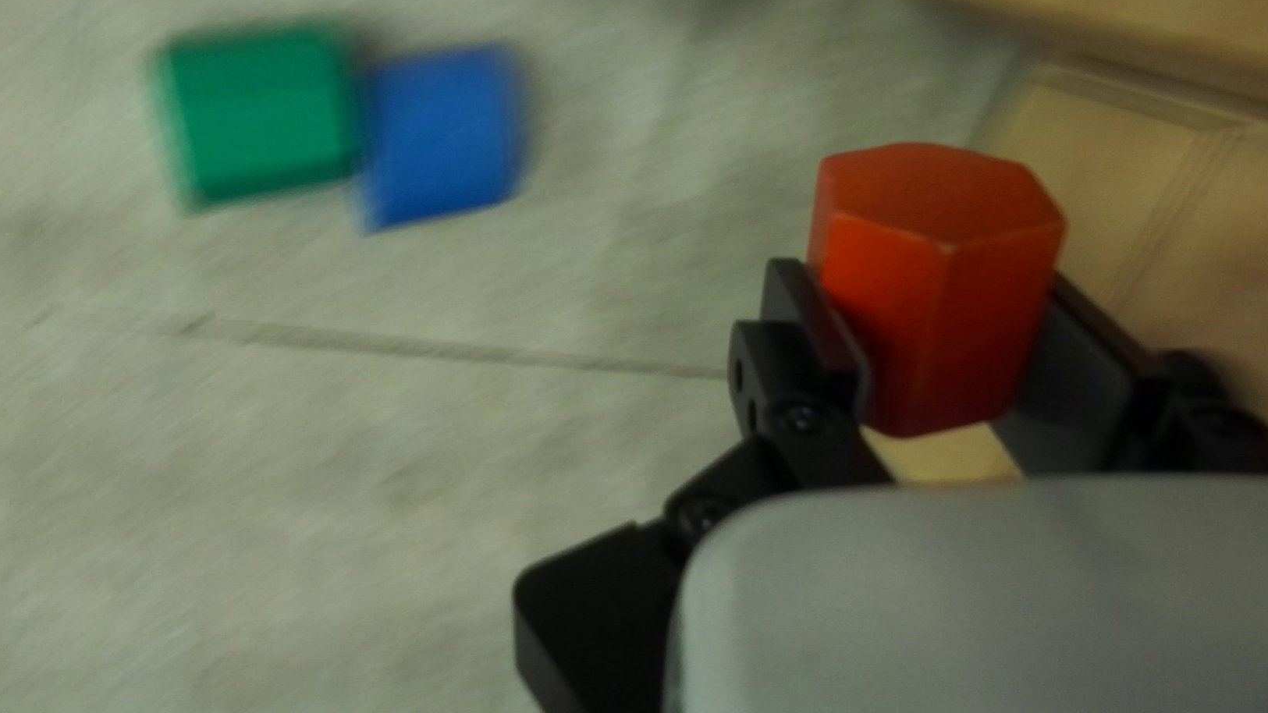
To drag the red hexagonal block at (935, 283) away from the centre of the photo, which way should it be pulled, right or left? right
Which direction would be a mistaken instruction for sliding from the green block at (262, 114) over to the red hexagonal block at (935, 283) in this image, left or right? left
